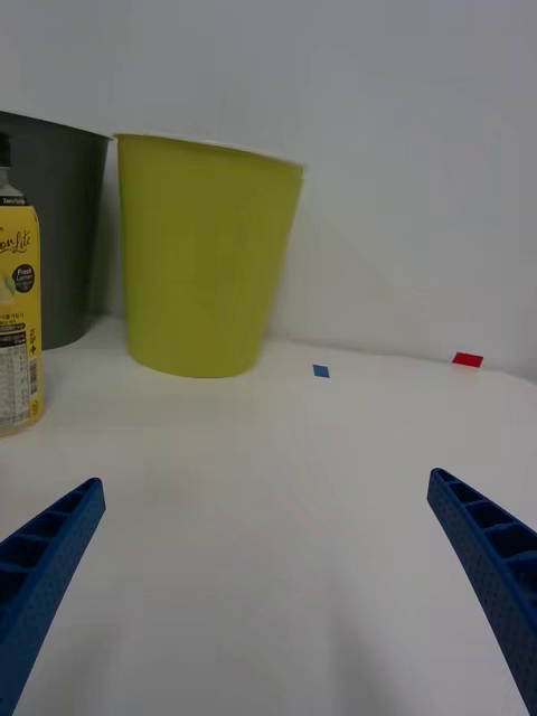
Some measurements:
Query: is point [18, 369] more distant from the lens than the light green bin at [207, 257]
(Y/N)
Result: N
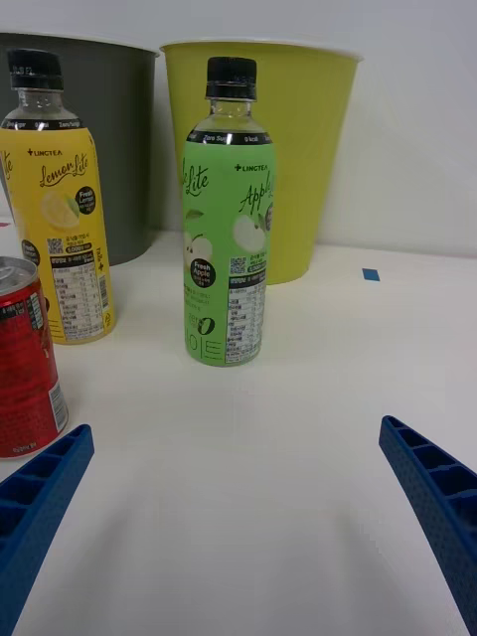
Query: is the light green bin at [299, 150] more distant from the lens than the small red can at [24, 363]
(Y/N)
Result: Y
